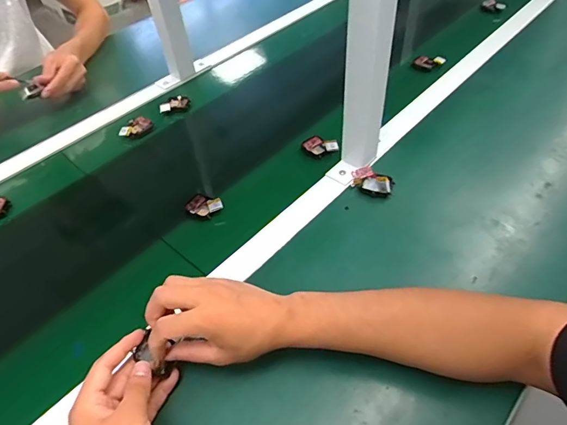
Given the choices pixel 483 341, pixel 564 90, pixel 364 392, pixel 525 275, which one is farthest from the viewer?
pixel 564 90

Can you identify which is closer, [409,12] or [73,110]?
[73,110]

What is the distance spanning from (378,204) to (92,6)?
0.813 m

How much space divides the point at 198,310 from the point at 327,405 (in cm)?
15.9

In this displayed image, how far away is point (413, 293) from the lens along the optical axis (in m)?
0.392

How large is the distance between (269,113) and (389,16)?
1.312ft

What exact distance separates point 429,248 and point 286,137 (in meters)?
0.421

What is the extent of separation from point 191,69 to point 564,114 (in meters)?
0.657

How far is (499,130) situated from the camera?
0.637 m

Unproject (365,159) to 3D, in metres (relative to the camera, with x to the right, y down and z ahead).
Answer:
(0.119, -0.077, 0.593)

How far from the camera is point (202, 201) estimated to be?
57.8 centimetres

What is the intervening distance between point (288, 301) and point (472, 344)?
0.553 feet

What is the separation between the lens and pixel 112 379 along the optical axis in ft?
1.233

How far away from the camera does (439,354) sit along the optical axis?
14.56 inches

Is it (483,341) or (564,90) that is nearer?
(483,341)

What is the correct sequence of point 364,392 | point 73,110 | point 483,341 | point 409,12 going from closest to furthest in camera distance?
point 483,341 < point 364,392 < point 73,110 < point 409,12

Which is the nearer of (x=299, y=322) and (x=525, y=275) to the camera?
(x=299, y=322)

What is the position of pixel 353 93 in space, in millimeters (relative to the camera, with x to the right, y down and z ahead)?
(91, -154, 526)

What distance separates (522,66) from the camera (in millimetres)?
755

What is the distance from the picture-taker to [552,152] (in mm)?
601

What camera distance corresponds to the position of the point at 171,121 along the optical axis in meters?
0.754

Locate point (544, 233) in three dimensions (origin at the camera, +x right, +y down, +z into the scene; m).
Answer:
(0.325, 0.027, 0.507)

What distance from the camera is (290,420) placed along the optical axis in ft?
1.286
